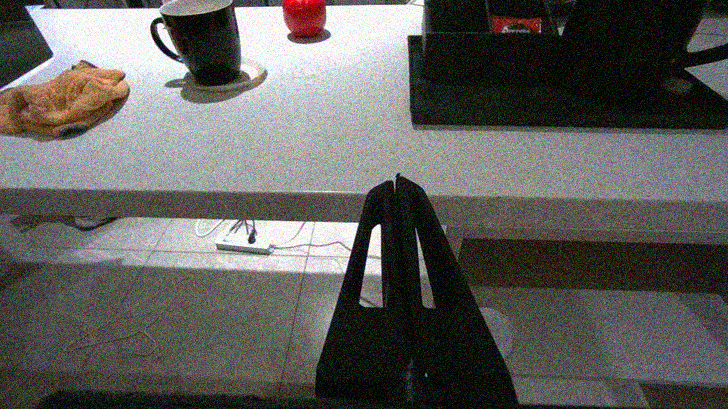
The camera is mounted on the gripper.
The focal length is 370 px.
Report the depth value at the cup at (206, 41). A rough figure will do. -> About 0.45 m
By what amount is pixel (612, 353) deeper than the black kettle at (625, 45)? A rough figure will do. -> About 0.17 m
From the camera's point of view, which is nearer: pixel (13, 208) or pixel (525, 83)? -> Pixel (13, 208)
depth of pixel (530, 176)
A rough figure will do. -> About 0.33 m
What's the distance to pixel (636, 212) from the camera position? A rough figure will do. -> About 0.32 m
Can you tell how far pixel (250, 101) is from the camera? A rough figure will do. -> About 0.46 m
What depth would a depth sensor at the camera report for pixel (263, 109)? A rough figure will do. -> About 0.44 m
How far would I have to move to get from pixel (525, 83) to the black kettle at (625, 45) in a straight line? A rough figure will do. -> About 0.11 m
